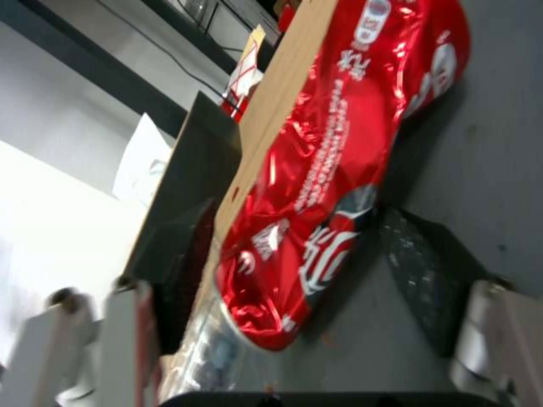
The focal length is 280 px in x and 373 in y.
### What's the distance to the crushed can seen at (x=334, y=163) from the camera position, in cm? Leave out the unit.
11.8

### how much further back is the surface at (x=27, y=235) compared to the surface at (x=374, y=263)
Report lengths in cm. Leave out the unit.
29.0

### Which one is less deep in the scene, the surface at (x=340, y=99) or the surface at (x=168, y=107)?
surface at (x=340, y=99)

